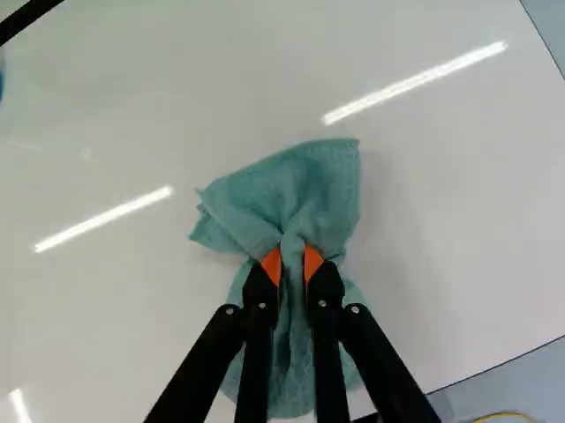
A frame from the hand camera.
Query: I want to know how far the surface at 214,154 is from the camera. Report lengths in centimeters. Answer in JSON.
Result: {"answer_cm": 22.7}
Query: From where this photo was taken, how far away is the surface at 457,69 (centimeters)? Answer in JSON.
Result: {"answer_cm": 20.4}
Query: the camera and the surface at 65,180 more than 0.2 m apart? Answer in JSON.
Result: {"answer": true}
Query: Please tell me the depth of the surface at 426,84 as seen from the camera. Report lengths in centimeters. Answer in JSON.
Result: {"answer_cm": 20.7}
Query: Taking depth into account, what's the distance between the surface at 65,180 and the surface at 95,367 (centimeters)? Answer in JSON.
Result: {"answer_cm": 22.2}
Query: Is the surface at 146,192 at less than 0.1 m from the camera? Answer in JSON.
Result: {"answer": false}
